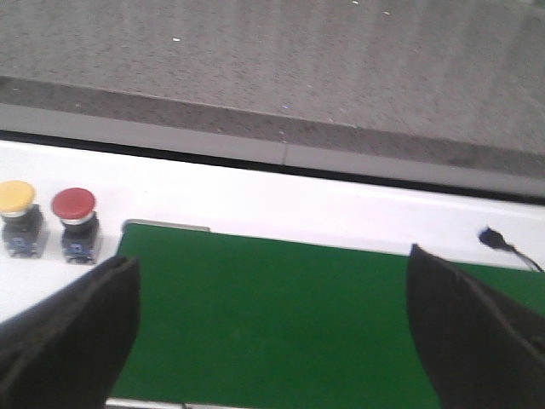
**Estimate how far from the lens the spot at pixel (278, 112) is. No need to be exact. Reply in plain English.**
The range from the camera to the spot at pixel (278, 112) is 52 cm.

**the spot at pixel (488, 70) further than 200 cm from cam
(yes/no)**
No

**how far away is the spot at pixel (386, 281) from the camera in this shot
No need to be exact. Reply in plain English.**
Measured from the camera, the spot at pixel (386, 281) is 39 cm away.

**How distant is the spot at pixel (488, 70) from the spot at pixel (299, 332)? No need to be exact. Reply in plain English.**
Measured in 3D, the distance from the spot at pixel (299, 332) to the spot at pixel (488, 70) is 58 cm.

